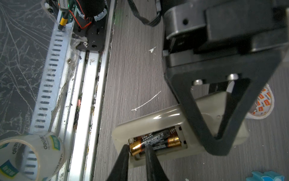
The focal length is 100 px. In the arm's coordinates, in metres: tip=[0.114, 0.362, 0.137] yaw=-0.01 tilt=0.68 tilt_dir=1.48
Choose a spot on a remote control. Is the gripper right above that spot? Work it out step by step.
Remote control: at (156, 119)
Where the gripper would land: (136, 146)
Gap right in the picture ≈ 0.020 m
Gap up in the picture ≈ 0.026 m
Picture right, in the arm's axes = (cos(yaw), sin(yaw)) = (cos(-0.01), sin(-0.01)) = (1.000, -0.010)
Picture up, in the arm's axes = (-sin(yaw), cos(yaw)) = (0.010, 1.000)
Move = gap right × picture right + gap up × picture up = 0.020 × (1.000, -0.010) + 0.026 × (0.010, 1.000) = (0.020, 0.026) m
Target = tip + move = (0.114, 0.362) + (0.020, 0.026) = (0.134, 0.388) m
Distance to move = √(0.020² + 0.026²) = 0.033 m
Lined up (within 0.02 m)? 0.033 ≥ 0.02, so no
